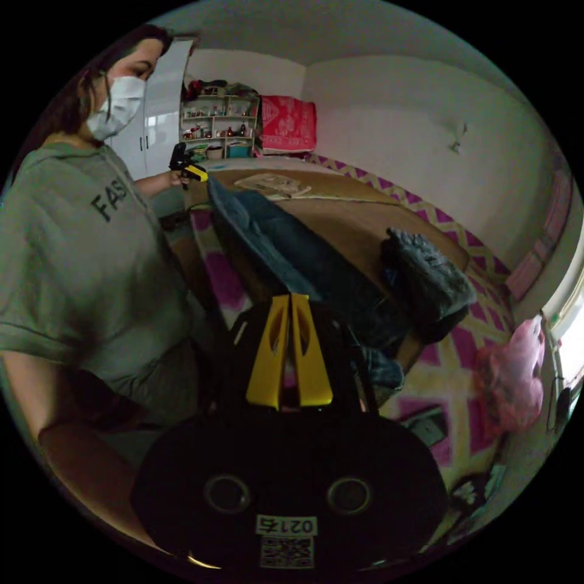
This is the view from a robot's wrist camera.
### How far away from the viewer does pixel (369, 216) sit?
approx. 119.2 cm

### How far away from the viewer does pixel (248, 148) sit?
approx. 249.0 cm

### How far away from the viewer does pixel (422, 188) sit?
approx. 159.3 cm

### How far away from the viewer does pixel (429, 407) sit?
approx. 32.6 cm

### How far away from the viewer does pixel (387, 406) sit?
approx. 33.7 cm

### How far away from the viewer does pixel (271, 149) sit?
approx. 243.2 cm

### Give me the range from the camera to pixel (361, 233).
approx. 94.6 cm

### Between pixel (271, 149) and pixel (361, 233), what's the distance?
approx. 281.8 cm

